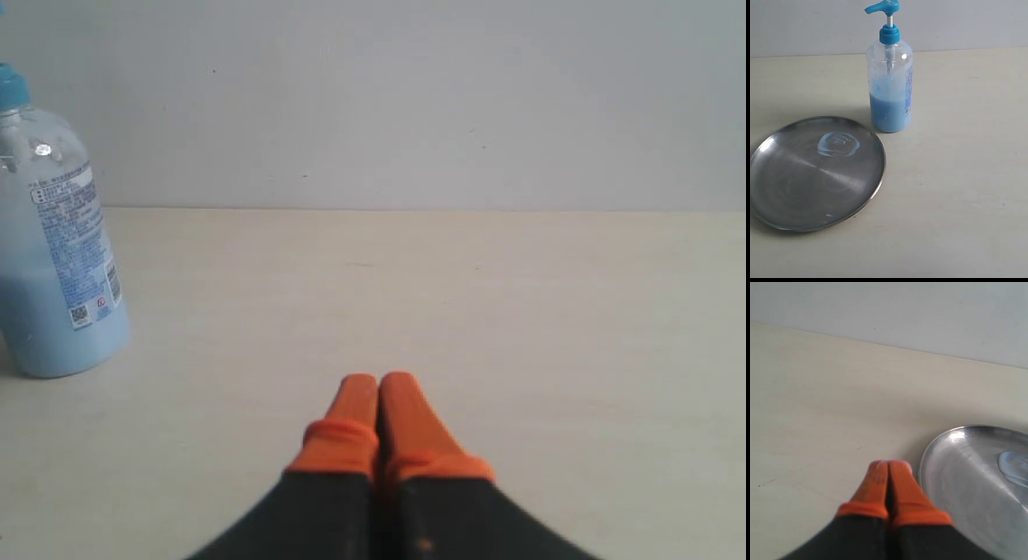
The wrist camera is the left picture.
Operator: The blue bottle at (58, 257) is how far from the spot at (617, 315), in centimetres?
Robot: Around 44.0 centimetres.
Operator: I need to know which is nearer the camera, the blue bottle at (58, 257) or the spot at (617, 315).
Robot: The closer one is the blue bottle at (58, 257).
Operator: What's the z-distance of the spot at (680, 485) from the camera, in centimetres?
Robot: Approximately 34.3 centimetres.
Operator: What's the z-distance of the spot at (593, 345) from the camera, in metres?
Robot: Close to 0.462 metres.
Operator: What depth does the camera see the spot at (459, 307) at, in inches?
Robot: Looks like 20.1 inches.
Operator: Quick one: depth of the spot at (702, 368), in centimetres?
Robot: The spot at (702, 368) sits about 43.6 centimetres away.
